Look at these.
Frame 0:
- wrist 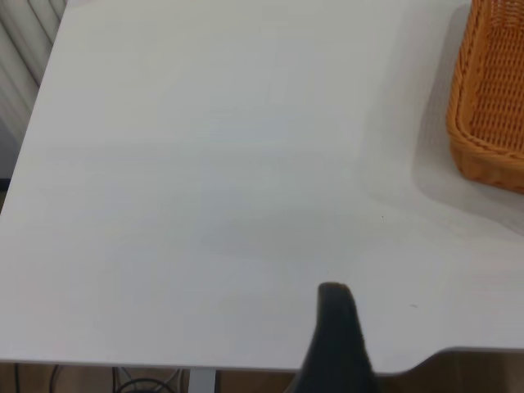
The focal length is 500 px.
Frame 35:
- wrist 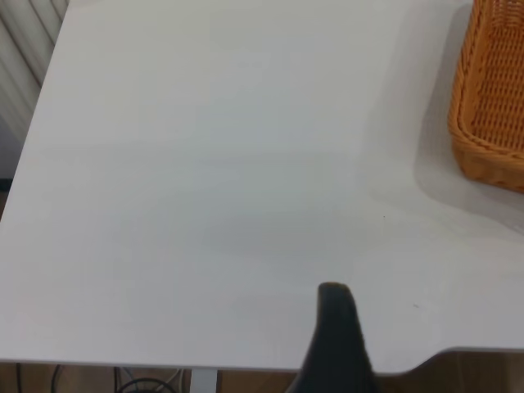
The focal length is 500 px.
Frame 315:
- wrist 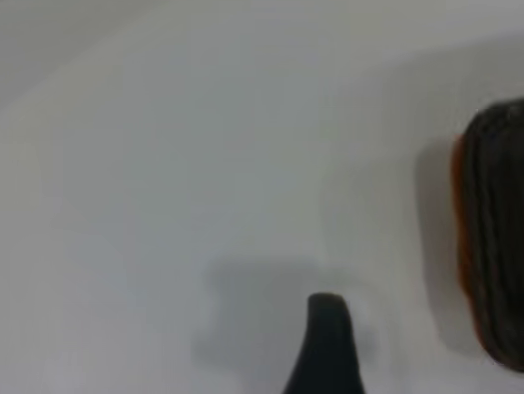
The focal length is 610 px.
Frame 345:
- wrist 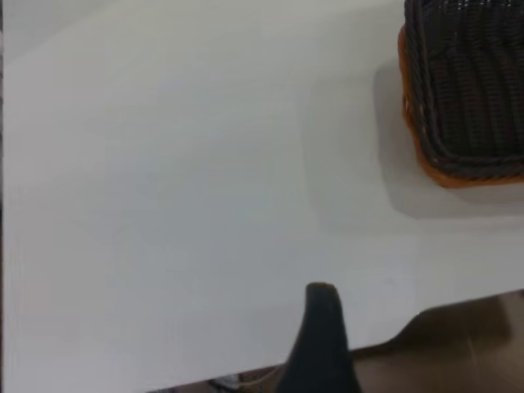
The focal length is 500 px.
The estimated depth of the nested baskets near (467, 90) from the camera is 59 centimeters.
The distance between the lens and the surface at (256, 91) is 68 centimeters.
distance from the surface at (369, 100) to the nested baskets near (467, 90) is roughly 12 centimeters
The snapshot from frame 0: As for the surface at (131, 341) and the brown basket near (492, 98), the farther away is the brown basket near (492, 98).
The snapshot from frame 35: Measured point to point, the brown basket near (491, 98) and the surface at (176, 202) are 38 centimeters apart.
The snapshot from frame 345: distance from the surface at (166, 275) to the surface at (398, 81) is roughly 39 centimeters
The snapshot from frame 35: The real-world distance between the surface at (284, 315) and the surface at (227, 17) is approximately 46 centimeters.
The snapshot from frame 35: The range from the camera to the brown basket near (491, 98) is 58 centimeters.
